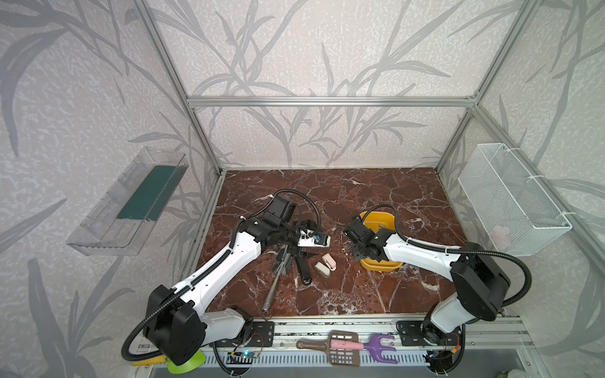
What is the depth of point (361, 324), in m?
0.787
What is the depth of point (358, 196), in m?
1.132
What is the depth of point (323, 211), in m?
1.073
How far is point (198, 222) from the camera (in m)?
1.085
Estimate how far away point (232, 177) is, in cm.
120.5
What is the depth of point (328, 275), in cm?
86.7
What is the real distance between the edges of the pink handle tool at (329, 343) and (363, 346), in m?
0.106
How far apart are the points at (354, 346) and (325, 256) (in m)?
0.301
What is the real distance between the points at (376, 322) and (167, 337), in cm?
62.6
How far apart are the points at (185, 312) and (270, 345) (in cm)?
44.9
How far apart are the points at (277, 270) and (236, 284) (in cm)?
15.7
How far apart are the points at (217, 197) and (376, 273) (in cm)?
80.3
